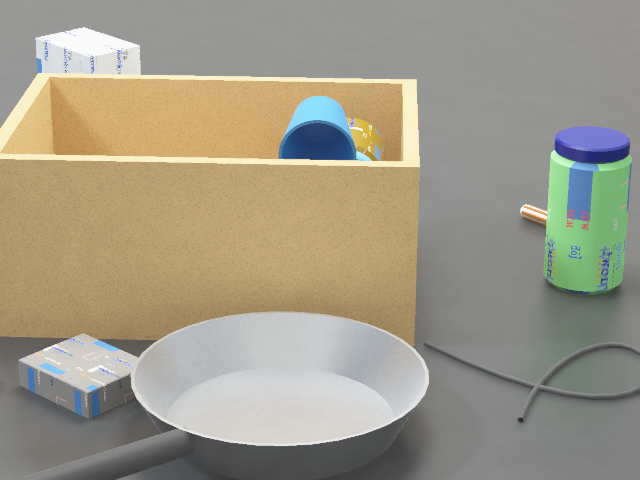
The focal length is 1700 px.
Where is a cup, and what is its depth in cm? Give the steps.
Pixel: (318, 134)
Opposite edges: (288, 127), (349, 128)
Apparent size = √((349 − 288)² + (128 − 127)²) = 61 px
True size ≈ 5.5 cm
Distance from the camera = focal length × true size ÷ apparent size = 1700 × 5.5 ÷ 61 = 153.3 cm
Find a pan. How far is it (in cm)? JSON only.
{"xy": [266, 399], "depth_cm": 141.3}
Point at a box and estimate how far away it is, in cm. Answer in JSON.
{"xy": [80, 375], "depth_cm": 140.4}
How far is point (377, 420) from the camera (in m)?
1.380
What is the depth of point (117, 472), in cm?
121.2
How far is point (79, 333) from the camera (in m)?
1.527
